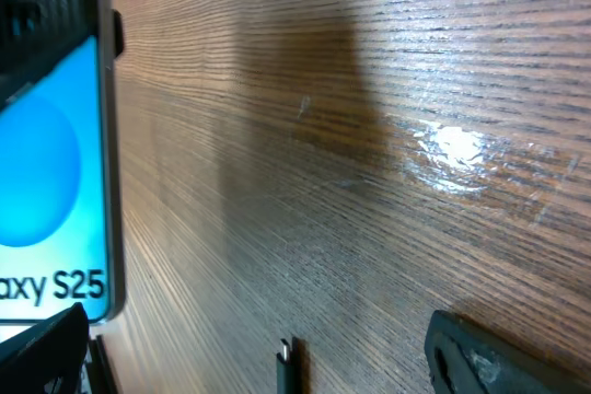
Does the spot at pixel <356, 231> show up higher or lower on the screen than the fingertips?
higher

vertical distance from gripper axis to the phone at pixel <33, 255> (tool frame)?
0.4 inches up

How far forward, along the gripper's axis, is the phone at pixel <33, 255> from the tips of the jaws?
0.7 inches

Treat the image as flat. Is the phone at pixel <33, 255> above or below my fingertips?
above

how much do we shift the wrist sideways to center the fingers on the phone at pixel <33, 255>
2.7 inches left

